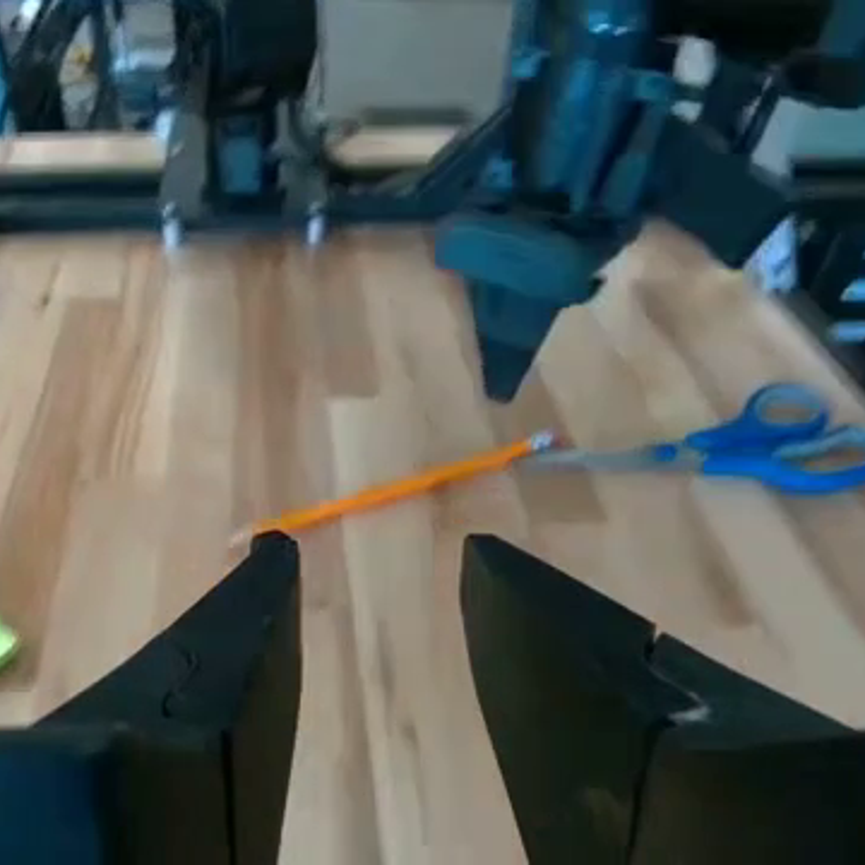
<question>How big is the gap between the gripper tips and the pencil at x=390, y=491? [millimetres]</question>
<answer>It measures 287 mm.</answer>
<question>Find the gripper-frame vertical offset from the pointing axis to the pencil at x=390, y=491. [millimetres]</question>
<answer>Move the gripper 104 mm down.</answer>
